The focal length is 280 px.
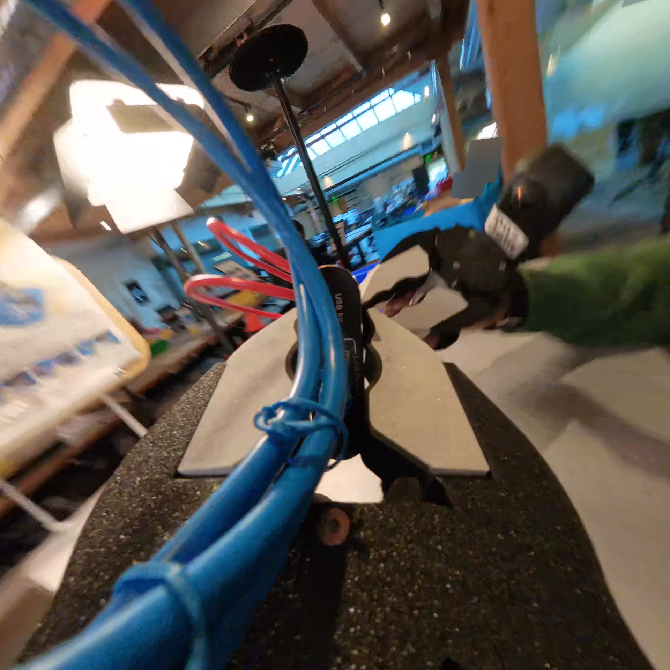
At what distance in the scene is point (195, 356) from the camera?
2022mm

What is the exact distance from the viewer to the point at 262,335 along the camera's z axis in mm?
106

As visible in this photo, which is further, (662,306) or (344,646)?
(662,306)

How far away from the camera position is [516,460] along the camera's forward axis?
0.212 feet

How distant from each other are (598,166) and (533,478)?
5.487 metres

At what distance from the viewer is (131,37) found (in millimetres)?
1950

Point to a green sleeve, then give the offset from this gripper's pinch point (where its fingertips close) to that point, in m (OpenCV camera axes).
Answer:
(598,290), offset (0.267, -0.035, 0.141)

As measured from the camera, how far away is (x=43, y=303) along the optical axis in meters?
0.430

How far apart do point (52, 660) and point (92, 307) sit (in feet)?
1.900

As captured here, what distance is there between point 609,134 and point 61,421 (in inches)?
206.38

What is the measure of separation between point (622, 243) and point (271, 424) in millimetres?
3239

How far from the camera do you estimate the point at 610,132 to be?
326.0 centimetres

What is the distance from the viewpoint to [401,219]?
1.198 m

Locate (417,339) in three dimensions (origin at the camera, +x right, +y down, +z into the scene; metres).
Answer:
(0.031, 0.002, 0.105)

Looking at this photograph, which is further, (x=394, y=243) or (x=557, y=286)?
(x=394, y=243)

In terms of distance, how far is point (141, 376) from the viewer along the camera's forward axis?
175.9 centimetres

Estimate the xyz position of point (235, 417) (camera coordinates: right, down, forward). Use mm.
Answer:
(-26, 22, 75)

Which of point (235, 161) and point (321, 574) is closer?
point (321, 574)

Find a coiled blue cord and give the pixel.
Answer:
(311, 326)
